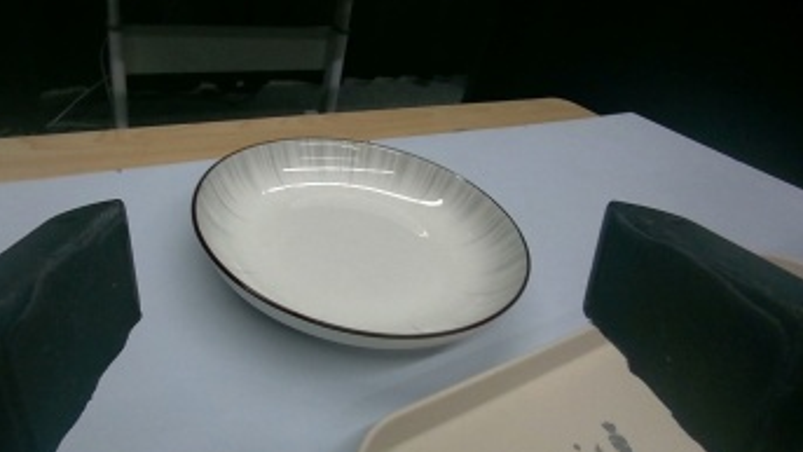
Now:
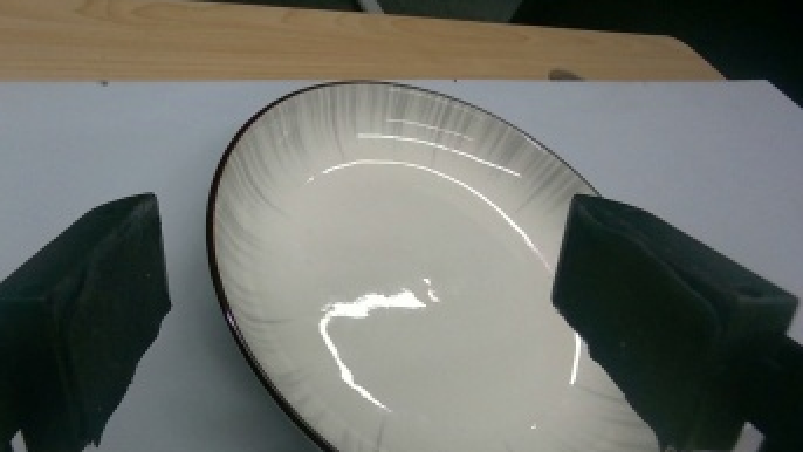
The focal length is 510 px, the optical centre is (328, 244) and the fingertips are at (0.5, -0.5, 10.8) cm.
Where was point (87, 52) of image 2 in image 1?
[104, 161]
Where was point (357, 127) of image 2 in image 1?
[291, 168]
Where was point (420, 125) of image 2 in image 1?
[336, 162]
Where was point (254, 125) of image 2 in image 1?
[215, 169]
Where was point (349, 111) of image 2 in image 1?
[284, 158]
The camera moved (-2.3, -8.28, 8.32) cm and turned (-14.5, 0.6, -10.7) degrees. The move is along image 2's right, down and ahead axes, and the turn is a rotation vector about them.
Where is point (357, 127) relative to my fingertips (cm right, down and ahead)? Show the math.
Match in image 1: (291, 168)
Lens distortion: small
With the camera's turn undone = (291, 168) rotated by (14.5, -0.6, 10.7) degrees = (311, 22)
Parallax in y = 22 - 127 = -105 px
Pixels from centre = 22 - 244 = -222 px
Depth = (focal length * move down - pixels from centre * move ahead) / parallax = (510 * (-8.28) - (-222) * 8.32) / (-105) = (-4222.8 - (-1847.04)) / (-105) = -2375.76 / (-105) = 22.6 cm
Right of the camera = (x - centre x) * depth / focal length = (357 - 328) * 22.6 / 510 = 1.3 cm
Down from the camera = (y - centre y) * depth / focal length = (127 - 244) * 22.6 / 510 = -5.2 cm
From the fingertips = (right, down, depth) - fingertips = (1.3, -5.2, 22.6) - (0.5, -0.5, 10.8) = (0.8, -4.7, 11.8) cm
Is that point where the fingertips would close? no
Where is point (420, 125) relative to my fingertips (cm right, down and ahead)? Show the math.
Match in image 1: (336, 162)
Lens distortion: small
With the camera's turn undone = (336, 162) rotated by (14.5, -0.6, 10.7) degrees = (360, 24)
Parallax in y = 24 - 125 = -101 px
Pixels from centre = 24 - 244 = -220 px
Depth = (focal length * move down - pixels from centre * move ahead) / parallax = (510 * (-8.28) - (-220) * 8.32) / (-101) = (-4222.8 - (-1830.4)) / (-101) = -2392.4 / (-101) = 23.7 cm
Right of the camera = (x - centre x) * depth / focal length = (420 - 328) * 23.7 / 510 = 4.3 cm
Down from the camera = (y - centre y) * depth / focal length = (125 - 244) * 23.7 / 510 = -5.5 cm
From the fingertips = (right, down, depth) - fingertips = (4.3, -5.5, 23.7) - (0.5, -0.5, 10.8) = (3.8, -5.0, 12.9) cm
Is that point where the fingertips would close? no
